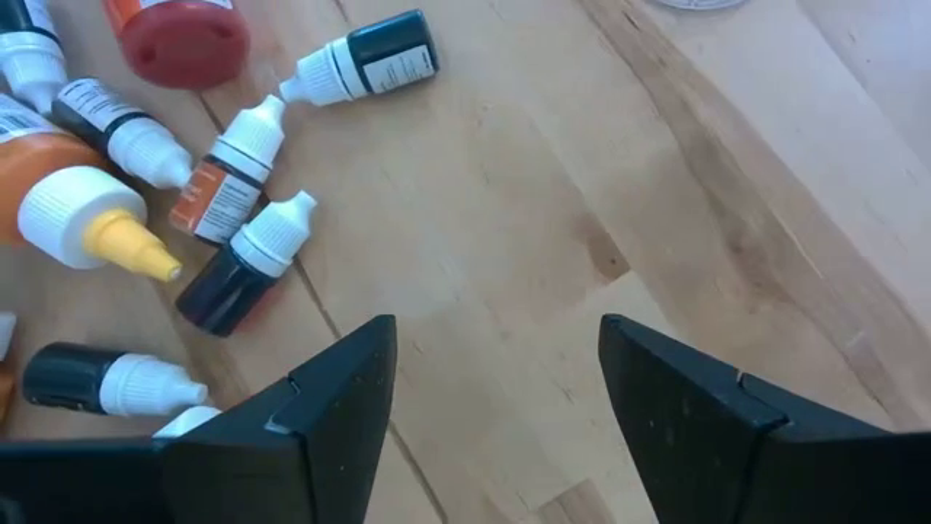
Operator: If something struck the white cap seen at (269, 239) on its right as seen in the photo, would the white cap seen at (269, 239) move toward the middle or the edge of the frame?
Robot: the edge
Operator: If someone looks at this photo as it is, which side, left or right, should they search for the white cap seen at (269, 239)?
Robot: left
Operator: Which of left or right would make the claim 'the red bottle seen at (182, 37) isn't on the gripper's ___' the truth, judging by the camera view?
Robot: right
Operator: Suppose a hand passes sideways just in front of the lens, blocking the yellow-tipped bottle seen at (82, 211) earlier than the dark food coloring bottle seen at (380, 58). From which side, right or left, did it enter?
Robot: left
Operator: Suppose the image is mirrored top-to-bottom; is the dark food coloring bottle seen at (380, 58) then positioned lower in it than the yellow-tipped bottle seen at (82, 211)?
Robot: yes
Operator: If a person looks straight into the lens, is the red bottle seen at (182, 37) on their right side relative to the dark food coloring bottle seen at (380, 58)?
Robot: yes
